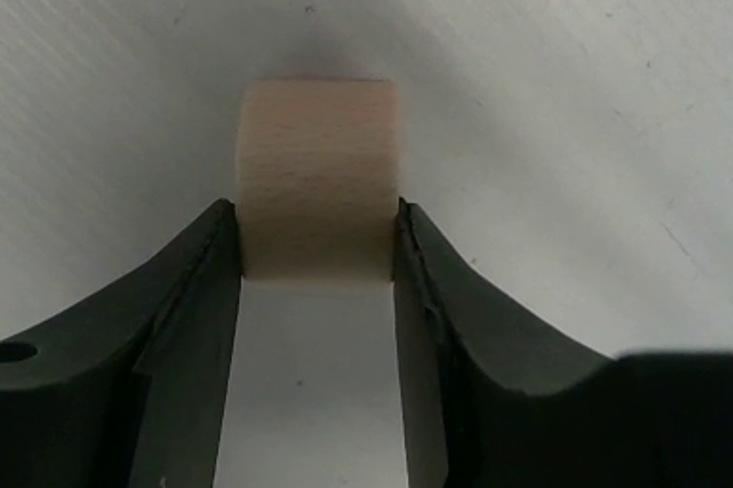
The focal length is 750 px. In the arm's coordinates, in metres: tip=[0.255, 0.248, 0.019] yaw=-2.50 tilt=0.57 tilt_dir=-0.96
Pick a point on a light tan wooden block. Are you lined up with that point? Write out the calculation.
Light tan wooden block: at (316, 169)
Spot straight below the gripper: (318, 221)
Gap right in the image ≈ 0.000 m
Gap up in the image ≈ 0.016 m
Image right, in the arm's axes = (cos(yaw), sin(yaw)) = (cos(-2.50), sin(-2.50)) = (-0.801, -0.598)
Image up, in the arm's axes = (-sin(yaw), cos(yaw)) = (0.598, -0.801)
Move = gap right × image right + gap up × image up = 0.000 × (-0.801, -0.598) + 0.016 × (0.598, -0.801) = (0.010, -0.013) m
Target = tip + move = (0.255, 0.248) + (0.010, -0.013) = (0.265, 0.235) m
Distance to move = √(0.010² + (-0.013)²) = 0.016 m
Lined up (within 0.02 m)? 0.016 < 0.02, so yes
